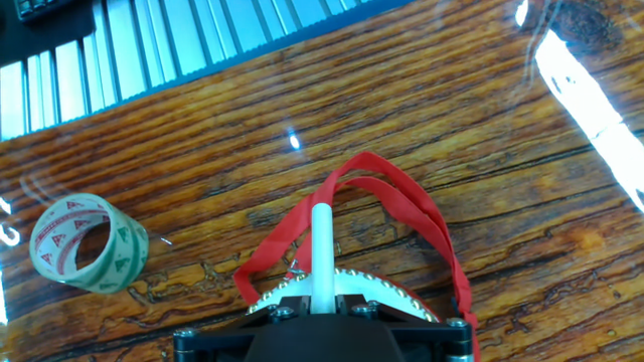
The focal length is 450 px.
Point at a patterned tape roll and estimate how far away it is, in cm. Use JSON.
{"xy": [78, 211], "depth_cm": 46.5}
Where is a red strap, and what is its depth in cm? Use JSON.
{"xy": [406, 200], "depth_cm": 43.9}
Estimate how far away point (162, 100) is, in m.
0.56
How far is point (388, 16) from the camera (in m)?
0.55
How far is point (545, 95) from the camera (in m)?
0.48
